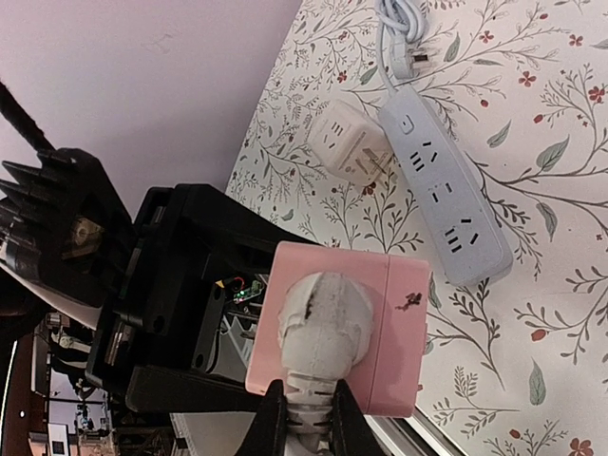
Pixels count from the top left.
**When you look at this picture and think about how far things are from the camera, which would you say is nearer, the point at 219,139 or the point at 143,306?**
point at 143,306

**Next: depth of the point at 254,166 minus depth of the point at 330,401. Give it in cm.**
45.0

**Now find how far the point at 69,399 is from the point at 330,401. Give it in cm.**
386.4

